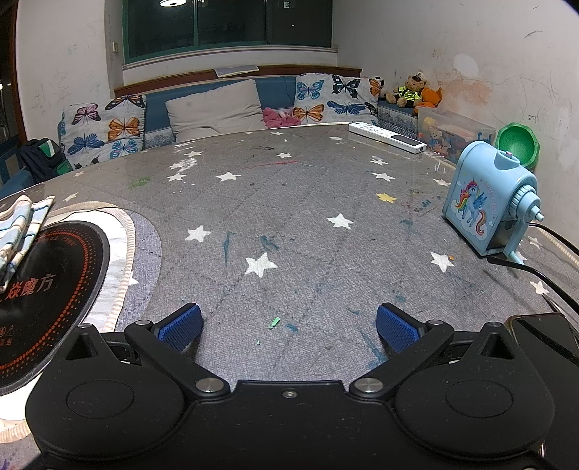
**Question:** whether the spot at pixel <408, 86> is farther from the viewer than the spot at pixel <170, 267>
Answer yes or no.
**Answer:** Yes.

**Question:** Am I right that the spot at pixel <432, 37> is closer to the camera than the spot at pixel <148, 346>, or not? Answer yes or no.
**Answer:** No.

**Question:** does the spot at pixel <346, 71> sit closer to the lens than the spot at pixel <285, 312> does
Answer yes or no.
**Answer:** No.

**Question:** Can you tell if the spot at pixel <381, 20> is more than 0.7 metres away from the camera? Answer yes or no.
**Answer:** Yes.

**Question:** Distance of the spot at pixel <170, 267> relative to the spot at pixel <346, 71> in meters? Digits only.
**Answer:** 2.50

